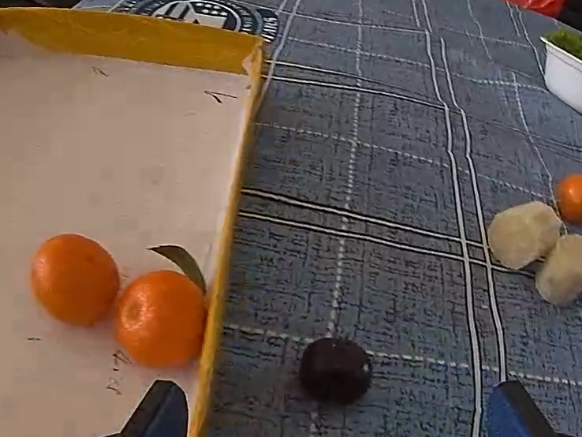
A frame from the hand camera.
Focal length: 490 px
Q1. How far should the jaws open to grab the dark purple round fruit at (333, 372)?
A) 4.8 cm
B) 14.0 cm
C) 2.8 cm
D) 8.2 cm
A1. C) 2.8 cm

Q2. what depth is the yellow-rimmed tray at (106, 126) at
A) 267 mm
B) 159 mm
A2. A) 267 mm

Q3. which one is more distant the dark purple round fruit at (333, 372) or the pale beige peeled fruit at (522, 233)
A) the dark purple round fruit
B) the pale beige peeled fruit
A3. B) the pale beige peeled fruit

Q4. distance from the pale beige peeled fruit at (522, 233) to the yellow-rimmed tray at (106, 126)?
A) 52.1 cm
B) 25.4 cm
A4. B) 25.4 cm

